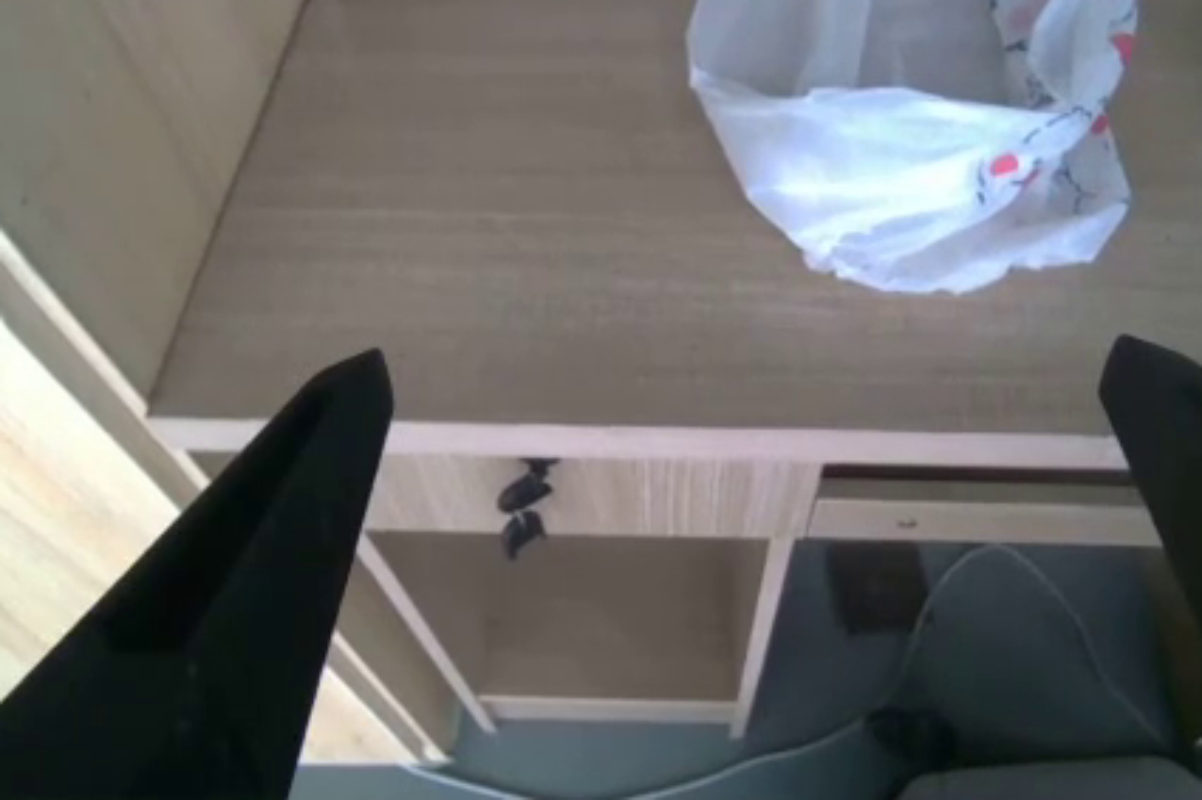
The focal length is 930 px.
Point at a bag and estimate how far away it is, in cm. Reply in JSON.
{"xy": [912, 29], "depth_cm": 57.2}
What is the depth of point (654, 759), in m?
1.036
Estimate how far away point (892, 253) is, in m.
0.435
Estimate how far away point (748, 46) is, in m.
0.526
